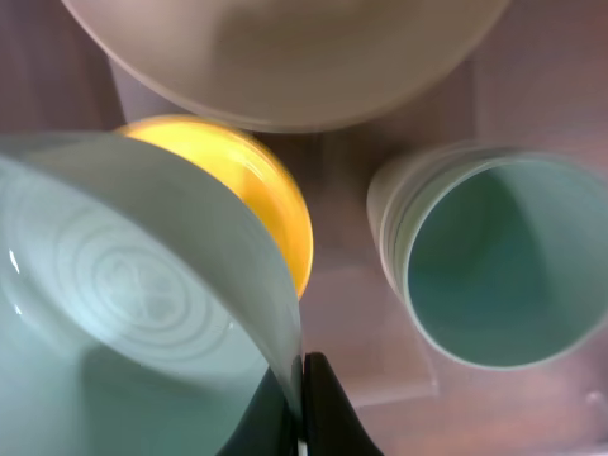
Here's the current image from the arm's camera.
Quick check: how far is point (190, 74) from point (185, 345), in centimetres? 12.3 centimetres
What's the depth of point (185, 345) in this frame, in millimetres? 129 millimetres
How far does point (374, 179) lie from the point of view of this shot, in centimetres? 25.4 centimetres
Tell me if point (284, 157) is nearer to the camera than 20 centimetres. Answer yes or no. no
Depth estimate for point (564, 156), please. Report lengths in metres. 0.259 metres
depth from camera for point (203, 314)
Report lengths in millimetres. 122 millimetres
